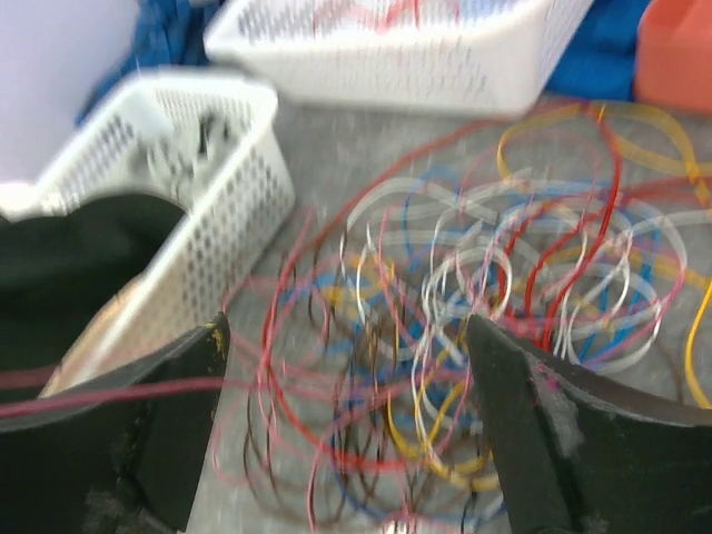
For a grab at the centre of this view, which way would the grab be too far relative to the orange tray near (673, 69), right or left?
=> left
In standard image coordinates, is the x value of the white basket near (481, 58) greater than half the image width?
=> yes
